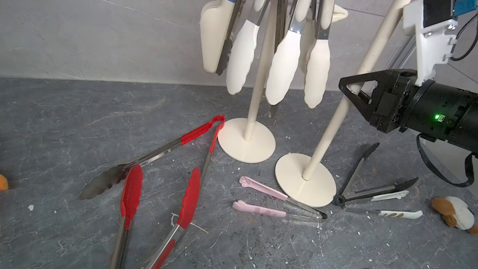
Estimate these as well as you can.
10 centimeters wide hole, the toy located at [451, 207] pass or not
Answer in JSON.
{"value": true}
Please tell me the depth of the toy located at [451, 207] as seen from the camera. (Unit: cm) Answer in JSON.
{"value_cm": 47.3}
